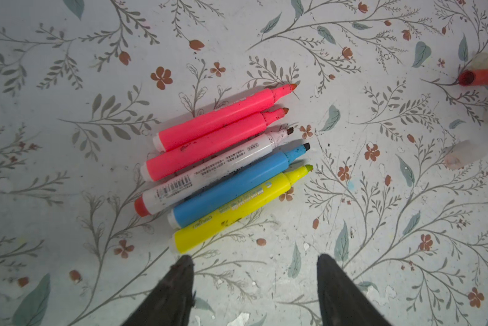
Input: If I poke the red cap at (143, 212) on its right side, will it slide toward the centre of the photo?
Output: no
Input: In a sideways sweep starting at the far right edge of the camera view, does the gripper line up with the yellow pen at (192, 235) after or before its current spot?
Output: after
